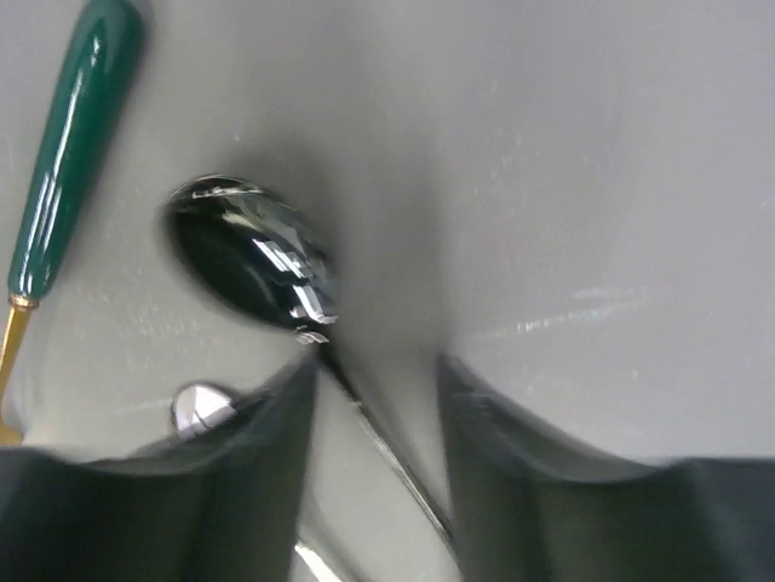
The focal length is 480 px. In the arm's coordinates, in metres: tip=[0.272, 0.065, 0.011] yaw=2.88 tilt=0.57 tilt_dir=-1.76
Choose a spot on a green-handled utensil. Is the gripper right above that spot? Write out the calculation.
Green-handled utensil: pixel (105, 43)
Spot straight below the gripper: (375, 356)
Error right in the picture ≈ -0.064 m
Error up in the picture ≈ 0.087 m
Picture right, in the arm's axes = (cos(yaw), sin(yaw)) = (cos(2.88), sin(2.88)) = (-0.966, 0.259)
Picture up, in the arm's axes = (-sin(yaw), cos(yaw)) = (-0.259, -0.966)
Move = error right × picture right + error up × picture up = -0.064 × (-0.966, 0.259) + 0.087 × (-0.259, -0.966) = (0.039, -0.101) m
Goal = tip + move = (0.272, 0.065) + (0.039, -0.101) = (0.311, -0.036) m
Length of the move = √(0.039² + (-0.101)²) = 0.108 m
Lined up (within 0.02 m)? 0.108 ≥ 0.02, so no
